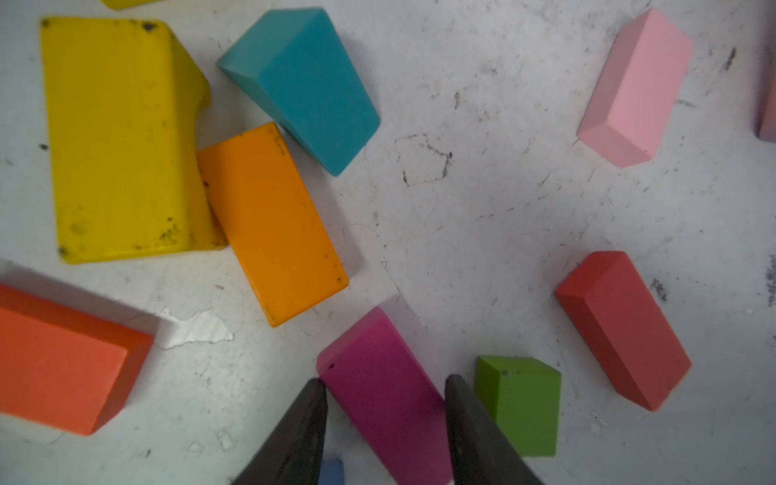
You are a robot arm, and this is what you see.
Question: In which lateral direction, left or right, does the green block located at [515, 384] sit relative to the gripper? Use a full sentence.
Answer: With the gripper as reference, the green block located at [515, 384] sits to the right.

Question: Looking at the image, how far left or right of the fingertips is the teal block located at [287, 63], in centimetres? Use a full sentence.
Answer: The lateral shift required before the jaws line up with the teal block located at [287, 63] is 2.7 centimetres left.

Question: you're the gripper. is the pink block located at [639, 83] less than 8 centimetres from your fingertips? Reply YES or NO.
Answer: NO

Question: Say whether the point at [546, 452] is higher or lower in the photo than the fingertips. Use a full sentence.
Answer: The point at [546, 452] is lower in the photo.

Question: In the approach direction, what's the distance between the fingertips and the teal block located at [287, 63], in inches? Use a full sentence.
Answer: Counting only the direction the gripper points, the teal block located at [287, 63] is ahead of the jaw tips by 1.2 inches.

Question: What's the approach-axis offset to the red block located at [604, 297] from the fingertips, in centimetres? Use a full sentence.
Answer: Counting only the direction the gripper points, the red block located at [604, 297] is ahead of the jaw tips by 2.8 centimetres.

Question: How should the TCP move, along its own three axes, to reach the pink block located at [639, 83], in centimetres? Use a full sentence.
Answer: Move the gripper 11.5 centimetres right, 8.9 centimetres up and 7.2 centimetres forward.

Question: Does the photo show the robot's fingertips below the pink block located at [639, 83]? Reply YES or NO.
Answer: YES.

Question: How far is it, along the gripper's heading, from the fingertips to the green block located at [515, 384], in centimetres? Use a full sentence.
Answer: Counting only the direction the gripper points, the green block located at [515, 384] is ahead of the jaw tips by 0.5 centimetres.

